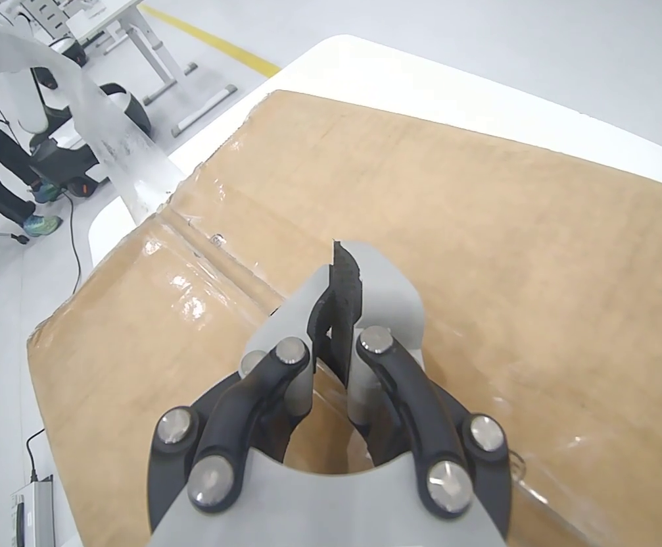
Is pixel column 221, row 292 nearer to the camera than pixel column 387, row 416, or the other way round? Tell me briefly. Answer: That's pixel column 387, row 416.
what depth is pixel column 287, row 359 at
In cm, please. Tell me briefly. Answer: About 8.2 cm.
What's the distance to pixel column 3, row 410 from the camera position, in cm? Tell me briefly. Answer: The depth is 125.5 cm.
What's the depth of pixel column 572, row 33 in this frame, in cm? Tell me briefly. Answer: 120.8 cm or so.
depth from camera for pixel column 334, row 41
In cm, please. Tell me briefly. Answer: Close to 56.3 cm.
